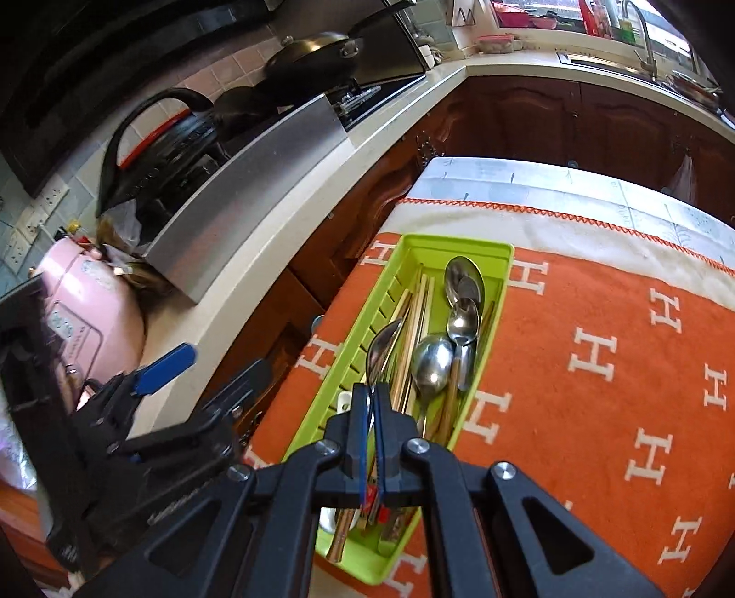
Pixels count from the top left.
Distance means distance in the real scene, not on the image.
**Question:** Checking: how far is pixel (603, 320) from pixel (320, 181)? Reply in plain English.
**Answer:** distance from pixel (603, 320) to pixel (320, 181) is roughly 36.2 cm

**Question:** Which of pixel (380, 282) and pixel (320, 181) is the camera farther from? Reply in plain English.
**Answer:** For pixel (380, 282) versus pixel (320, 181), the deeper object is pixel (320, 181).

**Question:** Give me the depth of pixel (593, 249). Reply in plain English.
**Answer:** Along the camera's viewing axis, pixel (593, 249) is 23.5 cm out.

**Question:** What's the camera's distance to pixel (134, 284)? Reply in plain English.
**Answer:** The distance from the camera to pixel (134, 284) is 31.0 cm.

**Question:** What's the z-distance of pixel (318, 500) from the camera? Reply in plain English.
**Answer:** Pixel (318, 500) appears at a camera distance of 6.7 cm.

